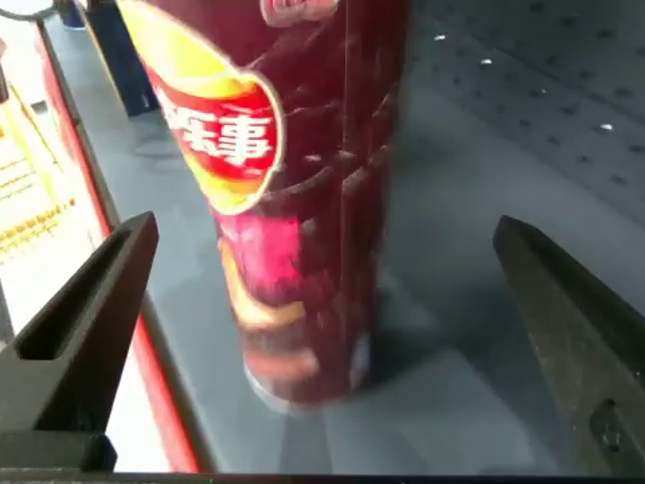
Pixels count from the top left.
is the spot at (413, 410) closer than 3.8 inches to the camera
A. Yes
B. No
B
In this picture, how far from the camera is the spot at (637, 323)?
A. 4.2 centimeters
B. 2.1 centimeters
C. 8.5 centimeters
C
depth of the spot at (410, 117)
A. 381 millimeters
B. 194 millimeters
A
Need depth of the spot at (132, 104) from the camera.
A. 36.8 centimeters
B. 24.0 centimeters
A
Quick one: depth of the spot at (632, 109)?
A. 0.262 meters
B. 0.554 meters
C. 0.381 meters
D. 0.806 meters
A
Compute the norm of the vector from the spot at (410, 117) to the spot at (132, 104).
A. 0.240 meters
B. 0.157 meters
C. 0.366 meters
A
